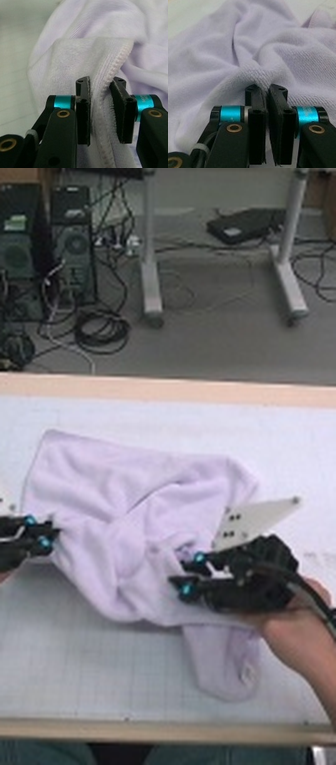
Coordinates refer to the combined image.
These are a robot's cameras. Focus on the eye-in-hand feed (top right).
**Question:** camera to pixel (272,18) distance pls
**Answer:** 0.331 metres

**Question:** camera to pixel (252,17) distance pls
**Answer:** 0.332 metres

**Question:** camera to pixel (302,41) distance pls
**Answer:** 0.171 metres

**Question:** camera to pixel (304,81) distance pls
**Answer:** 0.159 metres

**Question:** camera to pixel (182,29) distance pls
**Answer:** 0.321 metres

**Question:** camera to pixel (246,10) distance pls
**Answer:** 0.348 metres

